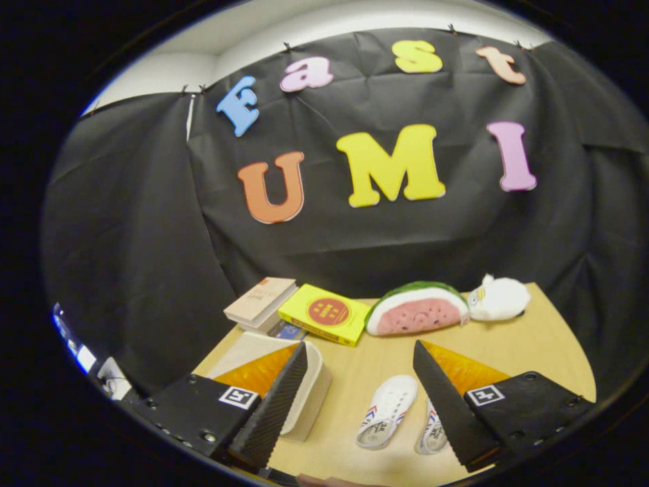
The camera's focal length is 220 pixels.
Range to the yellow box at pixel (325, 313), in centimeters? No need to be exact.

61 cm

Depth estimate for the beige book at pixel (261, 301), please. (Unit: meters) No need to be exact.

0.67 m

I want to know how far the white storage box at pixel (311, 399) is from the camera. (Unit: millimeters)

333 mm

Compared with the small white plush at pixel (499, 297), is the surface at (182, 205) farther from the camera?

yes

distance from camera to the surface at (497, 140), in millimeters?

468 mm

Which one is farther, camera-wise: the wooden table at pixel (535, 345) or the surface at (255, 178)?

the surface at (255, 178)

